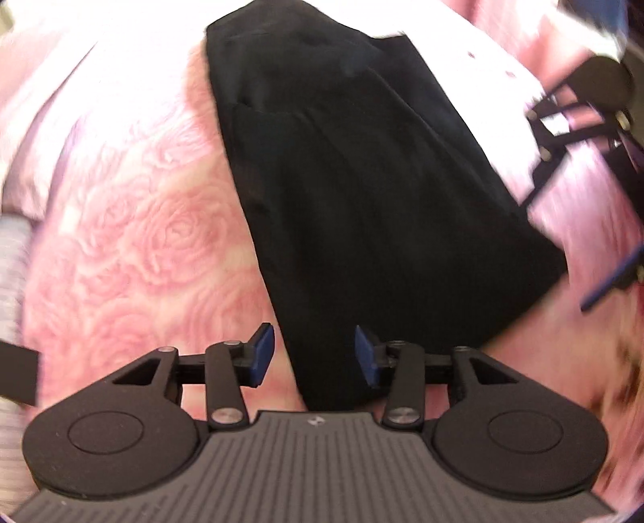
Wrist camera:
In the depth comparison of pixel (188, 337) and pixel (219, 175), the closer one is pixel (188, 337).
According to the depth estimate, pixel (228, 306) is 238 mm from the camera.
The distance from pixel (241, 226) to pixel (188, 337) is 110 mm.
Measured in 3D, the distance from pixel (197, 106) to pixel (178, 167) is 117 mm.
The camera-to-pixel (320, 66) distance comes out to 331 mm.
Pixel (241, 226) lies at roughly 265 mm from the camera.
